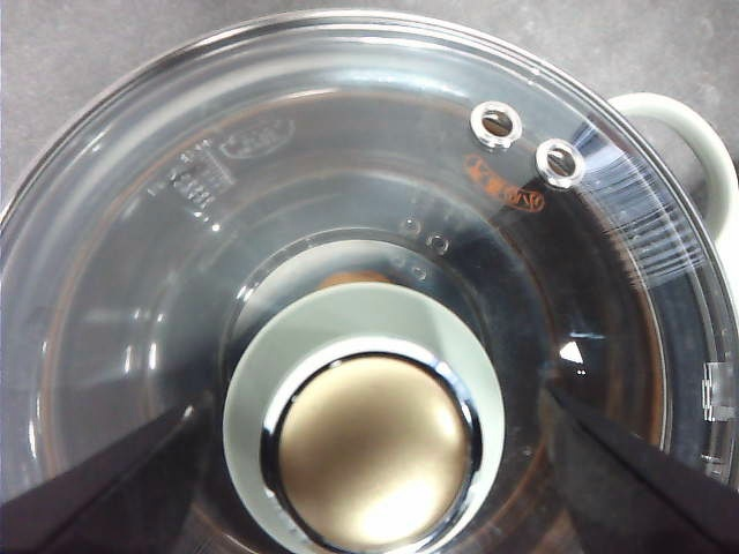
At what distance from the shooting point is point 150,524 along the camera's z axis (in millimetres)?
96

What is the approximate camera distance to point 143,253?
194 mm

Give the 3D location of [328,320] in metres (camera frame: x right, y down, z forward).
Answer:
(-0.012, 0.010, 0.115)

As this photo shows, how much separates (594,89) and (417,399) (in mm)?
285

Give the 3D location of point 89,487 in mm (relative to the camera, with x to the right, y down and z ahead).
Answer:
(-46, 33, 82)

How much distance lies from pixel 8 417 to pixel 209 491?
0.099 m

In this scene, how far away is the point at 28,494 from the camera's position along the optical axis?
0.261 feet

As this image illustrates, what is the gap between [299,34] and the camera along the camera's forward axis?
0.528 ft

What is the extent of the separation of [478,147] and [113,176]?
11.8cm

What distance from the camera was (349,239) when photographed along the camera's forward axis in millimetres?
257

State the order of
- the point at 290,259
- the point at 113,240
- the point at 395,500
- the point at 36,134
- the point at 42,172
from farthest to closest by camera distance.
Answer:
1. the point at 36,134
2. the point at 290,259
3. the point at 113,240
4. the point at 42,172
5. the point at 395,500

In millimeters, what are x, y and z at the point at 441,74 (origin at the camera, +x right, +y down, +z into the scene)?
(18, -64, 168)

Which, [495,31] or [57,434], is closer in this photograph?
[57,434]

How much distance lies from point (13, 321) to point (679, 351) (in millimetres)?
215

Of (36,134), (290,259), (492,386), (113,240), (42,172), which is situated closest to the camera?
(492,386)

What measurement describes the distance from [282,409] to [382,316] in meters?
0.028

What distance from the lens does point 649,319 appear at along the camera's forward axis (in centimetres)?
18.5

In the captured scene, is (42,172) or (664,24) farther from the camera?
(664,24)

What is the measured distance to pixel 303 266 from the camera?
10.17 inches

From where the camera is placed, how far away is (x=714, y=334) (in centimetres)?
17.2

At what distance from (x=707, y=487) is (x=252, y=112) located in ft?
0.516

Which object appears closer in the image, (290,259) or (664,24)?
(290,259)

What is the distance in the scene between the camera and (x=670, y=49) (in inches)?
12.94
